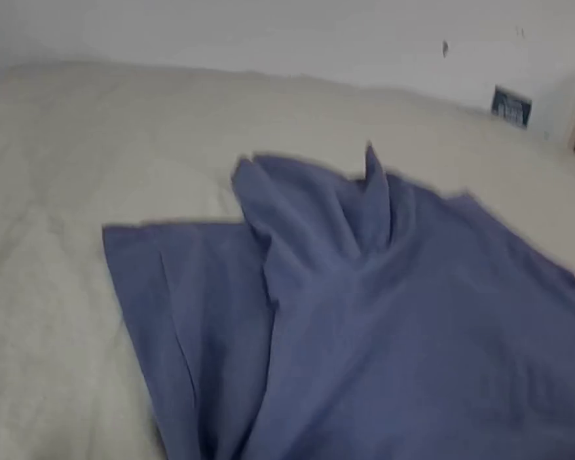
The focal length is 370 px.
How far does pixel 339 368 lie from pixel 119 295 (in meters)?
0.14

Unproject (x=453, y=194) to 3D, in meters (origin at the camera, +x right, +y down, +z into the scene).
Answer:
(0.217, -0.051, 0.464)

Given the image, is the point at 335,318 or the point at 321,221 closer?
the point at 335,318

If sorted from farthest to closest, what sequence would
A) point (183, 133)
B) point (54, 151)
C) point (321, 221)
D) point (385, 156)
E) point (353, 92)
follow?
point (353, 92) > point (385, 156) > point (183, 133) > point (54, 151) > point (321, 221)

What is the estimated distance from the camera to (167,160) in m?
0.39

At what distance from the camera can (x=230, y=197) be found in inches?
13.63

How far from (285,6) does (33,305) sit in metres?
1.07

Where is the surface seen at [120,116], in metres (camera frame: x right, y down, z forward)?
(-0.235, -0.177, 0.501)

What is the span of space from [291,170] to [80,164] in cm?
22.5

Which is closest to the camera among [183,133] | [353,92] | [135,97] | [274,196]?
[274,196]

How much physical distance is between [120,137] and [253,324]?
333 mm

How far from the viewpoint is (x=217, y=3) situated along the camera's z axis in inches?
38.01

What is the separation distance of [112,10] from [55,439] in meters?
1.18

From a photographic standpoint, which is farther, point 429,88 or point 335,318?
point 429,88

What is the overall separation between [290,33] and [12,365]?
3.640 ft

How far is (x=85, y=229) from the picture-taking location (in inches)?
10.67

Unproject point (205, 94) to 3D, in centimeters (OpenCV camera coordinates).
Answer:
(-14.2, -26.0, 66.7)

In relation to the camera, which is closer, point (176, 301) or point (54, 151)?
point (176, 301)

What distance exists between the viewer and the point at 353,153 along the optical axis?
502 mm

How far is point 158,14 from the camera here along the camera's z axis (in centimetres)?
96.2

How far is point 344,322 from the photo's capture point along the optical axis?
8.82 inches

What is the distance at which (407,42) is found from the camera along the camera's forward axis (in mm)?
1058

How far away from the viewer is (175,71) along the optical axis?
0.87 m
